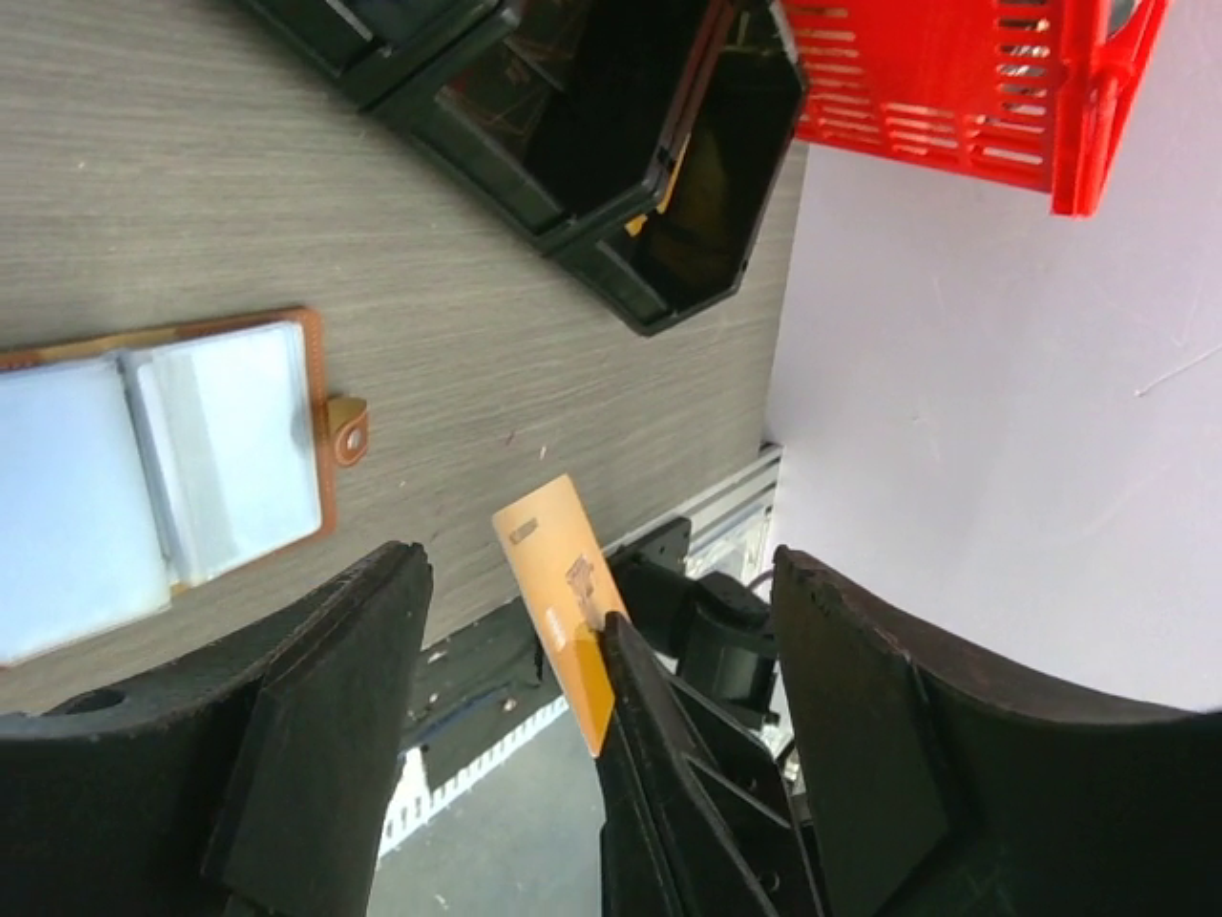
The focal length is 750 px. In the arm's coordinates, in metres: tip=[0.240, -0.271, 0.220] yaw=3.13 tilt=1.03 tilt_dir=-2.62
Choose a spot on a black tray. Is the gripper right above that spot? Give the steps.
Black tray: pixel (659, 276)
Spot straight below the gripper: (119, 378)
Gap right in the image ≈ 0.310 m
Gap up in the image ≈ -0.011 m (measured in the arm's xy plane; from this camera angle, the point appears above the landing spot)
Image right, in the arm's axes = (cos(yaw), sin(yaw)) = (cos(3.13), sin(3.13)) = (-1.000, 0.012)
Image up, in the arm's axes = (-sin(yaw), cos(yaw)) = (-0.012, -1.000)
Move = gap right · image right + gap up · image up = 0.310 · (-1.000, 0.012) + (-0.011) · (-0.012, -1.000) = (-0.310, 0.015) m
Target = tip + move = (0.240, -0.271) + (-0.310, 0.015) = (-0.070, -0.256) m
Length of the move = √((-0.310)² + 0.015²) = 0.310 m
Lined up (within 0.02 m)? 0.310 ≥ 0.02, so no
